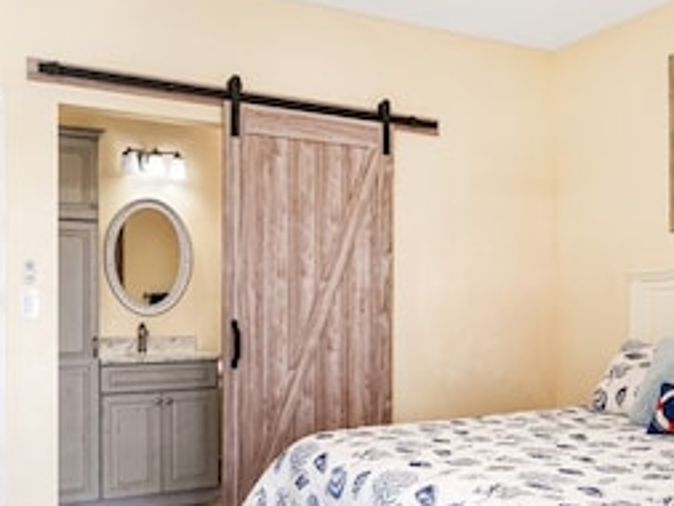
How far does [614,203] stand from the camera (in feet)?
14.3

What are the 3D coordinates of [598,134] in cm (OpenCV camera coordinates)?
(155, -69, 451)

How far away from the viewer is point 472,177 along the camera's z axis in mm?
4590

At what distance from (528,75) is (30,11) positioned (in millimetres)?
2862

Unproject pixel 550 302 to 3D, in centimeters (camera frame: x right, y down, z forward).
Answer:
(135, 32, 478)

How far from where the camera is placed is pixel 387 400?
14.0 feet

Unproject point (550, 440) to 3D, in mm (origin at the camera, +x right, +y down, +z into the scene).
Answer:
(810, 714, 2833)

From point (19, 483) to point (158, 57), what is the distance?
6.73 ft

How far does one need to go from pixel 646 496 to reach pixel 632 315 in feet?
7.05

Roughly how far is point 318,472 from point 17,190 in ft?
5.95

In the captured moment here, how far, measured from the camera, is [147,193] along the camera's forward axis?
5.09 meters

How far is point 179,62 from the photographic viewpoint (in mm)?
3817

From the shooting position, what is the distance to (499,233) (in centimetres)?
464

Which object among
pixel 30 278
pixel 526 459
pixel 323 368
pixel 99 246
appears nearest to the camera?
pixel 526 459

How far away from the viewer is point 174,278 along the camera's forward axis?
515 centimetres

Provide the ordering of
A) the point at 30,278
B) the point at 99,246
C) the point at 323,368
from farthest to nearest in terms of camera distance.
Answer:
the point at 99,246, the point at 323,368, the point at 30,278

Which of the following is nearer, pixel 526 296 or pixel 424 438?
pixel 424 438

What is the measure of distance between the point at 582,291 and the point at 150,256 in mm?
2749

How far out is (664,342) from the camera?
130 inches

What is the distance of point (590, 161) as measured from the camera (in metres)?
4.56

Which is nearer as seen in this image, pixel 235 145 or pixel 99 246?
pixel 235 145

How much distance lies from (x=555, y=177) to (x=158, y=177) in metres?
2.56

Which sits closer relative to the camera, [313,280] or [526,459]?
[526,459]
